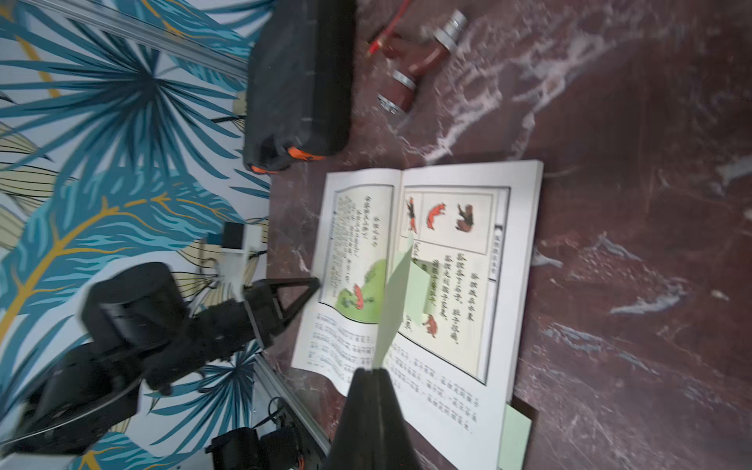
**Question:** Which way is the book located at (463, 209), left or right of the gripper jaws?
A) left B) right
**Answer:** B

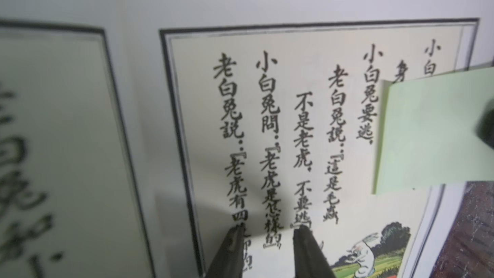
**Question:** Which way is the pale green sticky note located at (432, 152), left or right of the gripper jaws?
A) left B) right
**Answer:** B

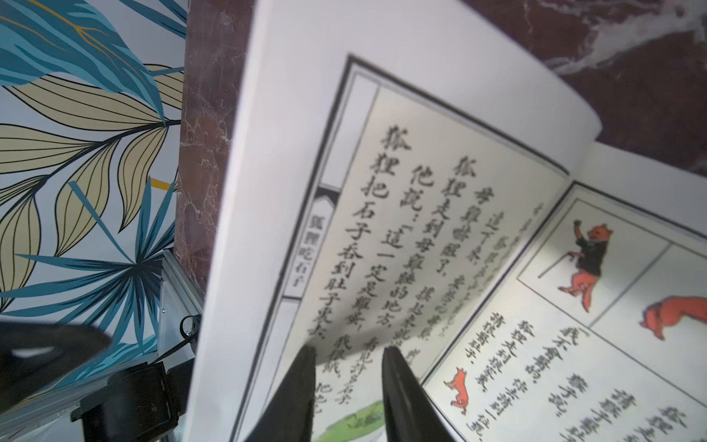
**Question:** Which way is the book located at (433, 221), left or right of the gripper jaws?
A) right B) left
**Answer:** A

